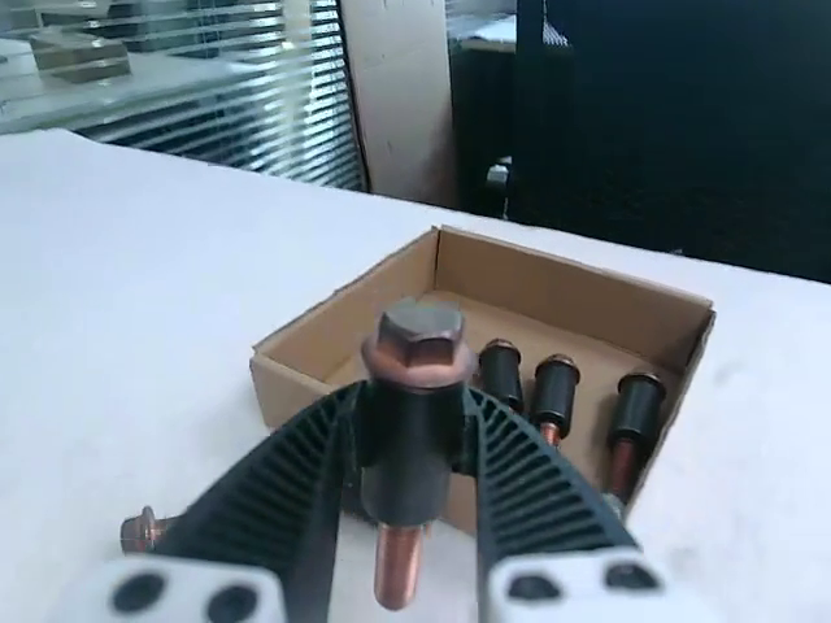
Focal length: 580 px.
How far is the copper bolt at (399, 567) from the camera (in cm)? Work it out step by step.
Physical span ≈ 1.0 cm
Edges: (375, 565), (419, 569)
Span in pixels = √((419 − 375)² + (569 − 565)²) = 44 px
Depth = focal length × physical span ÷ span in pixels = 580 × 1.0 ÷ 44 = 13.2 cm
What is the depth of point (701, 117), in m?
0.628
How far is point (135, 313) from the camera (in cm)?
38.0
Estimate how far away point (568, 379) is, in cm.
28.8
